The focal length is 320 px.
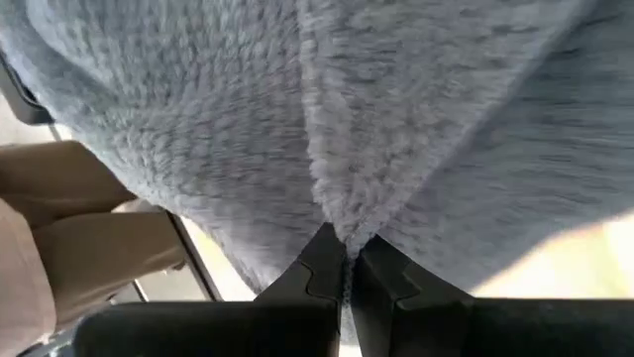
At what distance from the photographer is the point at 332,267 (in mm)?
71

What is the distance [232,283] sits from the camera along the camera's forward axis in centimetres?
22.5

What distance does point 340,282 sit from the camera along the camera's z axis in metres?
0.068

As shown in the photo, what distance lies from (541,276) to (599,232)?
27mm

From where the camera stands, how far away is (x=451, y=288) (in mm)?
62

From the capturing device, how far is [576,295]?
0.123 meters

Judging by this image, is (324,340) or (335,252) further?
(335,252)

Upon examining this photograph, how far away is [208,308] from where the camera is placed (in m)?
0.034

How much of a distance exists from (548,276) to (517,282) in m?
0.011

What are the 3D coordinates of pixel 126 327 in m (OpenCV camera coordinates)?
(-0.021, 0.016, 0.034)

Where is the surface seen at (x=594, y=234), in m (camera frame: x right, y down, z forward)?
(0.101, 0.020, 0.115)

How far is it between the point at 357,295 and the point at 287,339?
0.174ft

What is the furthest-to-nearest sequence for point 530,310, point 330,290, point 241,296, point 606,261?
point 241,296, point 606,261, point 330,290, point 530,310

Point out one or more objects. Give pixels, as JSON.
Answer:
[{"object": "towel", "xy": [341, 198]}]

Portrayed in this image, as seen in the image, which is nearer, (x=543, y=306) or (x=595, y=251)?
(x=543, y=306)

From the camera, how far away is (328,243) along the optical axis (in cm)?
8.4

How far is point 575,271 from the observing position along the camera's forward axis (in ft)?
0.398
